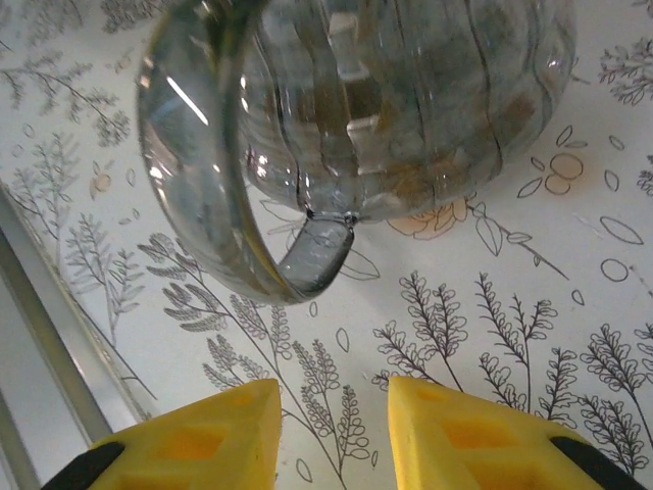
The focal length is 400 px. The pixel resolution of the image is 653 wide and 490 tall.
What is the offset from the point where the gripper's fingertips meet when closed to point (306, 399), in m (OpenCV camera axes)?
(-0.008, 0.009, 0.022)

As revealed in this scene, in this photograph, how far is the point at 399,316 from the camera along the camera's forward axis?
4.53 inches

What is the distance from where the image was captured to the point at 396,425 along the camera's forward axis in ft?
0.282

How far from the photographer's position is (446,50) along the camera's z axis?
0.079 m

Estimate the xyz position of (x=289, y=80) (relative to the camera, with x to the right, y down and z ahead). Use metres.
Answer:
(-0.008, -0.033, 0.080)

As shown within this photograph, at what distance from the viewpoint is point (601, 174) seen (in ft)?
0.367

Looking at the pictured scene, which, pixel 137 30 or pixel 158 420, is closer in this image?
pixel 158 420

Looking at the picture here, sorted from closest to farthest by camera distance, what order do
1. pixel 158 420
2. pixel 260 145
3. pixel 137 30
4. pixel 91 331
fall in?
pixel 158 420 < pixel 260 145 < pixel 91 331 < pixel 137 30

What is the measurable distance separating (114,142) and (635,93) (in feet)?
0.632

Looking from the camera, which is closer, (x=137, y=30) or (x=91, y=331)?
(x=91, y=331)

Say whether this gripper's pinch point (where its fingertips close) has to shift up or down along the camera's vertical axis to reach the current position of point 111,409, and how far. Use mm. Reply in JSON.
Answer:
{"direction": "down", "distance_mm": 19}

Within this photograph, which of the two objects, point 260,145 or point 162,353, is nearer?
point 260,145

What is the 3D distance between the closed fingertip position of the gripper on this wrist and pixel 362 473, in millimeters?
28

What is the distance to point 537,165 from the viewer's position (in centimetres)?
11.8

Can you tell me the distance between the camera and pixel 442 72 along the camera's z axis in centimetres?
8.1

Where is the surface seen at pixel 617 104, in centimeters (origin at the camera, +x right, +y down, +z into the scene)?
(8.6, -4.2, 11.7)

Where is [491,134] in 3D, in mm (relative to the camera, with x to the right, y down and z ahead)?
(38, -26, 93)

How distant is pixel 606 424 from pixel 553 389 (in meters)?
0.013

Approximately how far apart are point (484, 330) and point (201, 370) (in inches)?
3.42

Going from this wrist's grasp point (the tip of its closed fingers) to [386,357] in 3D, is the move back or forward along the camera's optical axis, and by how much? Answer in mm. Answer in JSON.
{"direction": "forward", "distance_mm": 19}

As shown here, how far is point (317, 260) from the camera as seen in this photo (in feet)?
0.307

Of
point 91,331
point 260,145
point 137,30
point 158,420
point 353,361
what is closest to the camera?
point 158,420

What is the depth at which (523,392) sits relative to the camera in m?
0.100

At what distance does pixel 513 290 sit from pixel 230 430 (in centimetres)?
8.1

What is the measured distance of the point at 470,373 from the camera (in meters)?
0.105

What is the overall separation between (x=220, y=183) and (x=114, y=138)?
0.495ft
